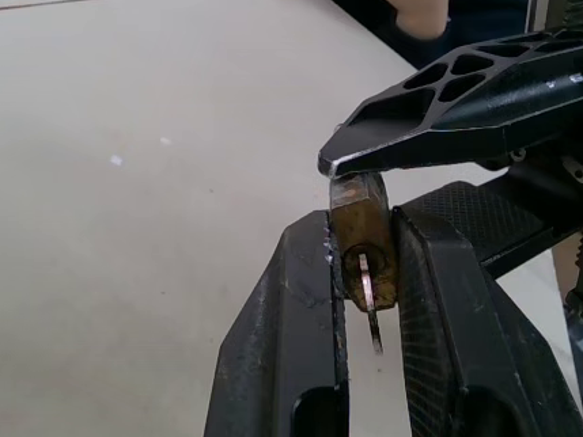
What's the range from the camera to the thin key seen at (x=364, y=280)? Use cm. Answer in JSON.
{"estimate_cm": 9.2}
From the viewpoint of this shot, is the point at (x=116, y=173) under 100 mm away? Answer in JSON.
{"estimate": false}
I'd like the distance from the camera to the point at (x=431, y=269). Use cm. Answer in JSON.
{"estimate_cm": 7.4}
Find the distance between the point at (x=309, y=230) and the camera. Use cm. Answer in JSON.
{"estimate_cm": 8.8}
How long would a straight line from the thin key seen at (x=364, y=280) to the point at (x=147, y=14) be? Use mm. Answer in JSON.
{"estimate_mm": 291}
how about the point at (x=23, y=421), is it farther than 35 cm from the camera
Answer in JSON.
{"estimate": false}
